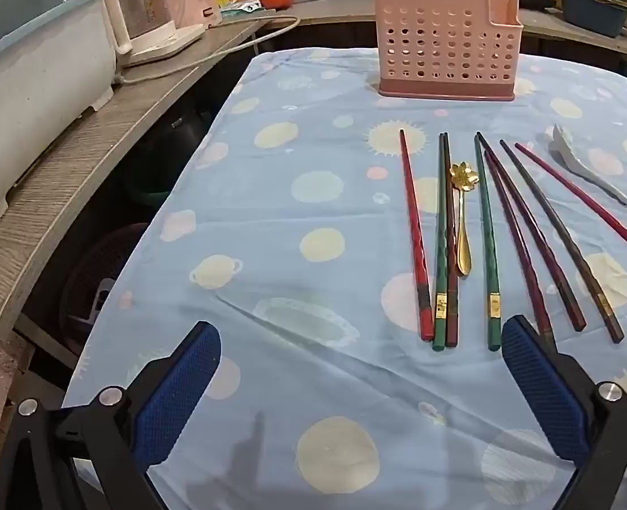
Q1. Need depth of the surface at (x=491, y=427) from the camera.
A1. around 6.4 inches

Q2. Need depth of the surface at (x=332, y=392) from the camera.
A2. around 7.8 inches

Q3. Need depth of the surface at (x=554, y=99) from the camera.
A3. around 14.1 inches

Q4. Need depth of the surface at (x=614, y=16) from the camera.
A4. around 17.6 inches

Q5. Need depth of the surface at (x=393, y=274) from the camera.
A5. around 9.5 inches

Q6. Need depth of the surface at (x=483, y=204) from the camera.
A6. around 10.4 inches

